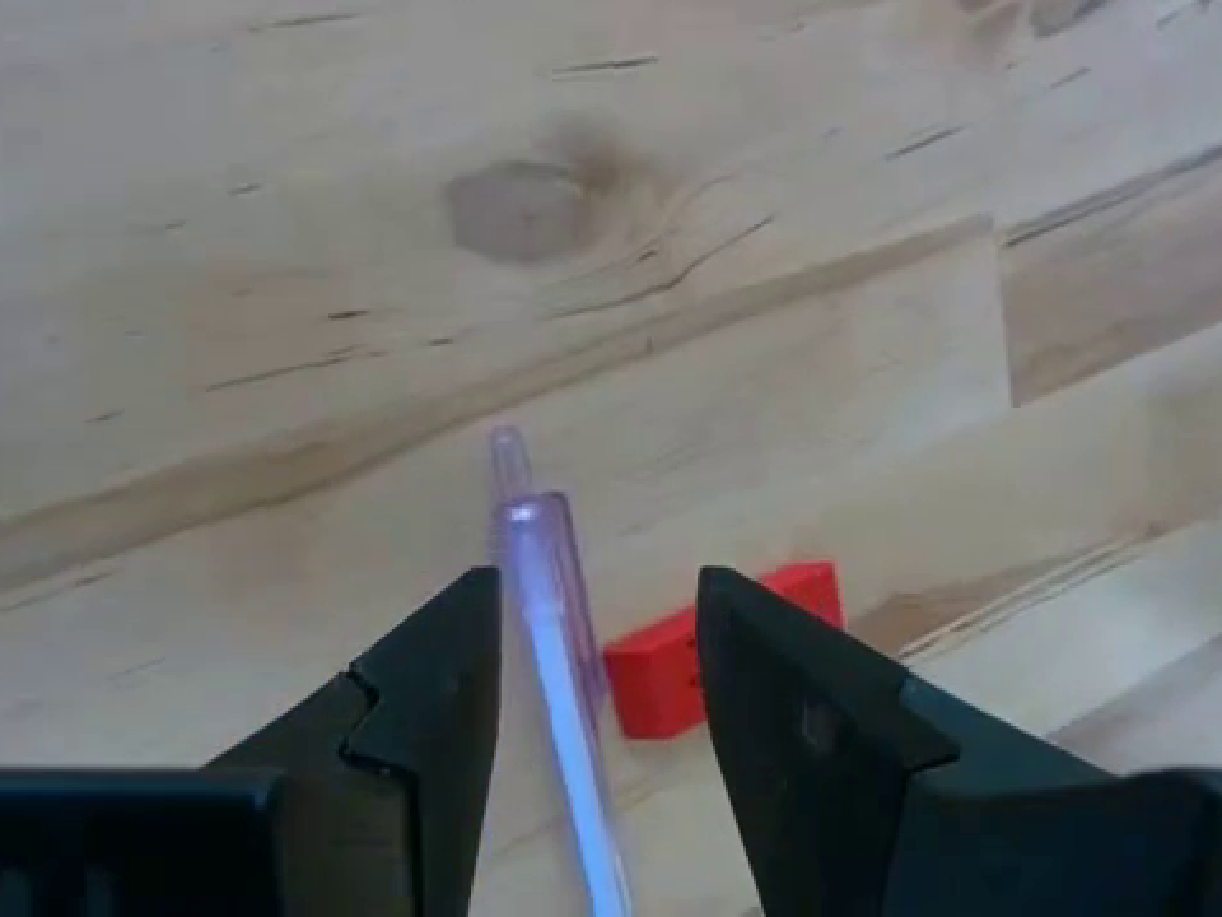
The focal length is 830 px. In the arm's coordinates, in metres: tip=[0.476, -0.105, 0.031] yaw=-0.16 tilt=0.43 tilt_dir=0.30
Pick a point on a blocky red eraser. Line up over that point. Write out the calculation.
Blocky red eraser: at (663, 678)
Going straight down, the gripper lands at: (519, 546)
Error right in the image ≈ 0.027 m
Error up in the image ≈ -0.027 m
Image right, in the arm's axes = (cos(yaw), sin(yaw)) = (cos(-0.16), sin(-0.16)) = (0.987, -0.159)
Image up, in the arm's axes = (-sin(yaw), cos(yaw)) = (0.159, 0.987)
Move = error right * image right + error up * image up = 0.027 * (0.987, -0.159) + (-0.027) * (0.159, 0.987) = (0.022, -0.031) m
Goal = tip + move = (0.476, -0.105) + (0.022, -0.031) = (0.498, -0.136) m
Distance to move = sqrt(0.022^2 + (-0.031)^2) = 0.038 m
Lined up already (within 0.02 m)? 0.038 >= 0.02, so no
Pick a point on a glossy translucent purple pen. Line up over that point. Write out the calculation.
Glossy translucent purple pen: at (558, 635)
Going straight down, the gripper lands at: (519, 546)
Error right in the image ≈ 0.006 m
Error up in the image ≈ -0.016 m
Image right, in the arm's axes = (cos(yaw), sin(yaw)) = (cos(-0.16), sin(-0.16)) = (0.987, -0.159)
Image up, in the arm's axes = (-sin(yaw), cos(yaw)) = (0.159, 0.987)
Move = error right * image right + error up * image up = 0.006 * (0.987, -0.159) + (-0.016) * (0.159, 0.987) = (0.003, -0.017) m
Goal = tip + move = (0.476, -0.105) + (0.003, -0.017) = (0.479, -0.122) m
Distance to move = sqrt(0.003^2 + (-0.017)^2) = 0.017 m
Lined up already (within 0.02 m)? 0.017 < 0.02, so yes
